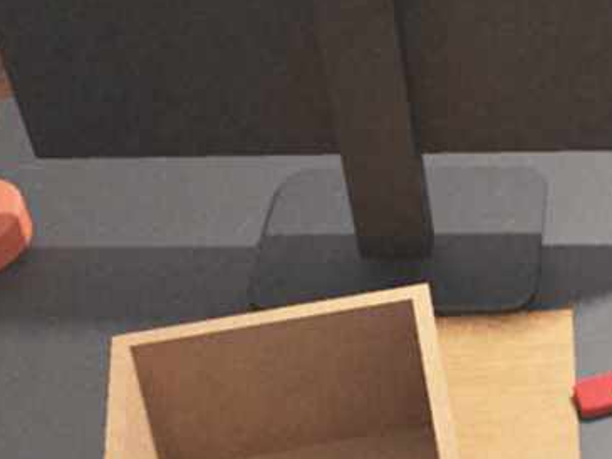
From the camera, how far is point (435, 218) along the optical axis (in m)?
1.169

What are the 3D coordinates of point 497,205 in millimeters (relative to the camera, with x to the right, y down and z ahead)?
(150, -19, 1169)

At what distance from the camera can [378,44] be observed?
1017 mm

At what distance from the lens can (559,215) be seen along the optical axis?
1.165 m

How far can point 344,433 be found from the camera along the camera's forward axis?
1.011m

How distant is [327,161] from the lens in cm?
126.9

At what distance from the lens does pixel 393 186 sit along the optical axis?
109.5cm

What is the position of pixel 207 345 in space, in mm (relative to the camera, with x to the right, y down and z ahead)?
(-62, 73, 954)

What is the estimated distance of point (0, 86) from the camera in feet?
9.532

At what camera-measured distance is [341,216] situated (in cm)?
119.0

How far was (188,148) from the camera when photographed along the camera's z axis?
114.2cm

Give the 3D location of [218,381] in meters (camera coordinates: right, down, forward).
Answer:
(-0.055, 0.097, 0.973)
